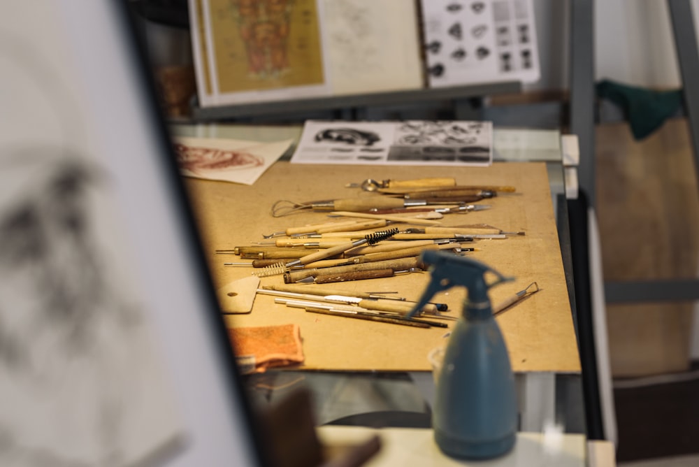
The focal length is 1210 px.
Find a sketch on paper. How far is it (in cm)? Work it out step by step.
Location: (396, 142)
Edges: (298, 142), (491, 142)
Span in pixels = 491 − 298 = 193 px
Actual span ≈ 32.9 cm
Depth = focal length × actual span ÷ span in pixels = 1210 × 32.9 ÷ 193 = 206.3 cm
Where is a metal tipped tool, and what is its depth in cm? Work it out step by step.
Location: (327, 252)
Edges: (256, 275), (397, 230)
Span in pixels = √((397 − 256)² + (275 − 230)²) = 148 px
Actual span ≈ 19.6 cm
Depth = focal length × actual span ÷ span in pixels = 1210 × 19.6 ÷ 148 = 160.2 cm
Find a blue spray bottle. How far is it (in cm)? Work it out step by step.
Location: (472, 366)
Edges: (459, 256), (481, 458)
Span in pixels = √((481 − 459)² + (458 − 256)²) = 203 px
Actual span ≈ 20.2 cm
Depth = focal length × actual span ÷ span in pixels = 1210 × 20.2 ÷ 203 = 120.4 cm
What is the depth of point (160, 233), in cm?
94.7
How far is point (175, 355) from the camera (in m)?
0.951
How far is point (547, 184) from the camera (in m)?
1.841
